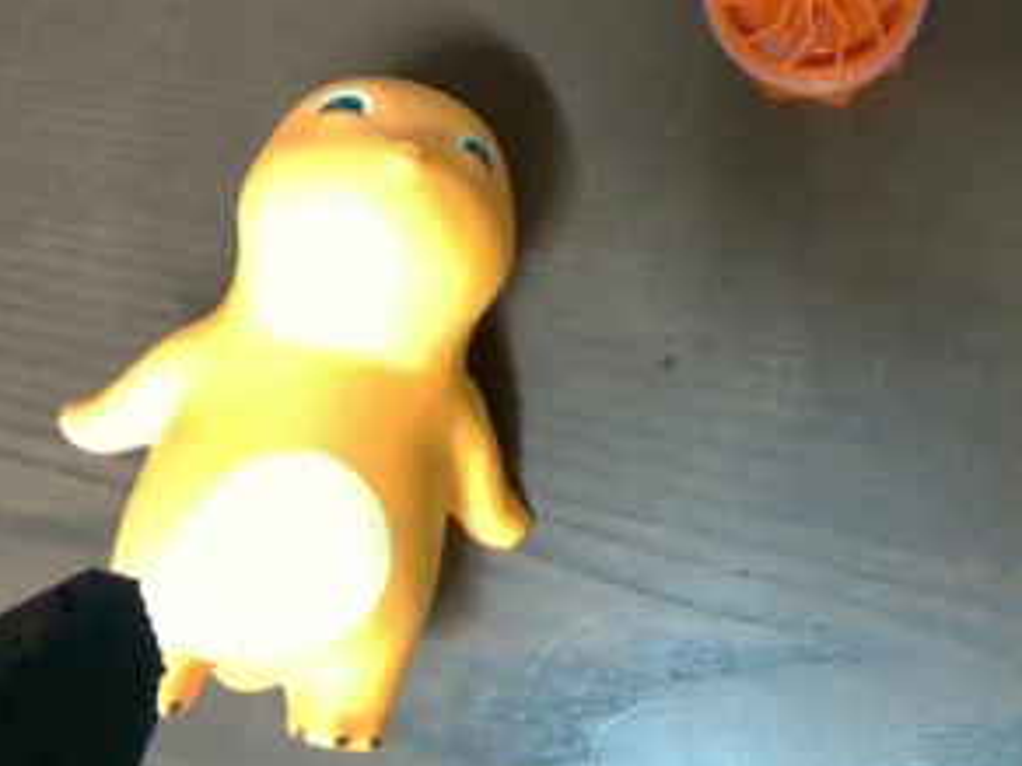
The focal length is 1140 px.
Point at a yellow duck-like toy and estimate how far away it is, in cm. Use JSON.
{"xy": [302, 407], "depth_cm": 22.8}
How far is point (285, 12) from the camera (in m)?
0.31
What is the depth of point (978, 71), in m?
0.28
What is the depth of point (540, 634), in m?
0.27
